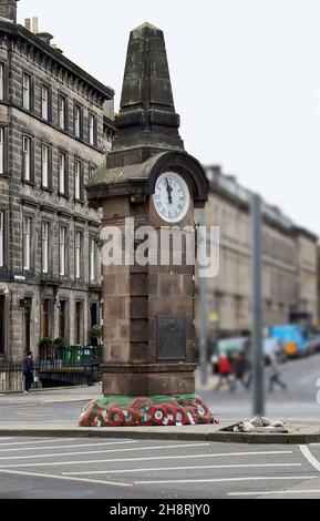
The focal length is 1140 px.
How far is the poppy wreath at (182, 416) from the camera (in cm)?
2263.3
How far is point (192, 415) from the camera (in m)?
22.359
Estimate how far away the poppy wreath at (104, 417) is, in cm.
2265.6
